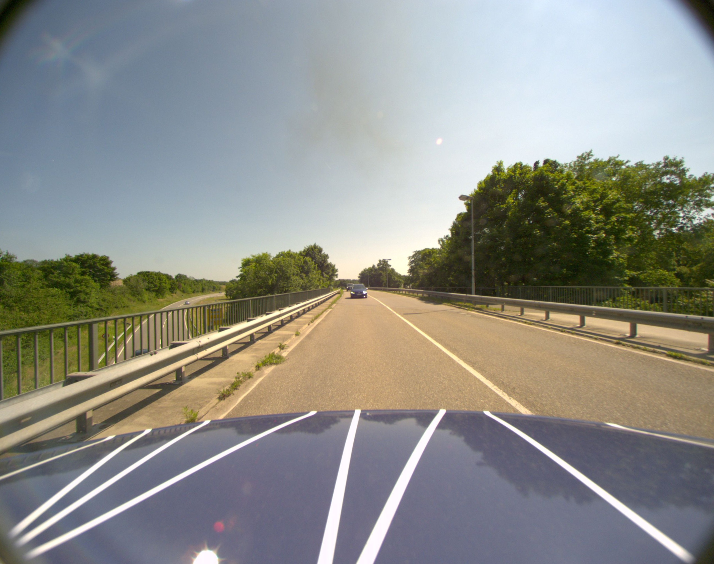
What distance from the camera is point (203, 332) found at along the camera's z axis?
595cm

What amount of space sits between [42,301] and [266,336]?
30.3m

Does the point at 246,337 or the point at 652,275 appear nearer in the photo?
the point at 246,337

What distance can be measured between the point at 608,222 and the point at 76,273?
66910 mm

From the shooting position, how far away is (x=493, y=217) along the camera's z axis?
2061cm

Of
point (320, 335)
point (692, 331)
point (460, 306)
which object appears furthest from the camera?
point (460, 306)

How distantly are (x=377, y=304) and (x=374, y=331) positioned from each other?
1026 cm

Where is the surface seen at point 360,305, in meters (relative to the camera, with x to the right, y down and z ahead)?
(0.18, 1.53, 18.57)

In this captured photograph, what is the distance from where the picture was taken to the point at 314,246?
43.3m

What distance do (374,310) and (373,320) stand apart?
14.3 feet

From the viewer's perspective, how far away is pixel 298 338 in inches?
301

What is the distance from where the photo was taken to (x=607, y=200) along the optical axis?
1792 centimetres

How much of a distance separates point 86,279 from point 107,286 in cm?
1747

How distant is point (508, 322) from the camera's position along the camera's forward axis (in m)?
9.36

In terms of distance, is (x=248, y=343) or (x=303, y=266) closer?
(x=248, y=343)

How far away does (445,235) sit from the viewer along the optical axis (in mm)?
37293

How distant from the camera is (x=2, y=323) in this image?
15.6m

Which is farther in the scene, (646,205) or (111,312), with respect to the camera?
(111,312)

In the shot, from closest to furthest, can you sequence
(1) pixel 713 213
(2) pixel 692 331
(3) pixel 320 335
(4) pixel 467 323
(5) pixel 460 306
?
1. (2) pixel 692 331
2. (3) pixel 320 335
3. (4) pixel 467 323
4. (5) pixel 460 306
5. (1) pixel 713 213

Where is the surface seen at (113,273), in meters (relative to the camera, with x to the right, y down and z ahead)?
(-50.56, -2.37, 51.67)

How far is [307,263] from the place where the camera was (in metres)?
33.3

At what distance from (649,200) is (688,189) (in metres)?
2.51

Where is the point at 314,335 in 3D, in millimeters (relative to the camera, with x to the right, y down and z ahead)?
(-1413, 1658, 8148)
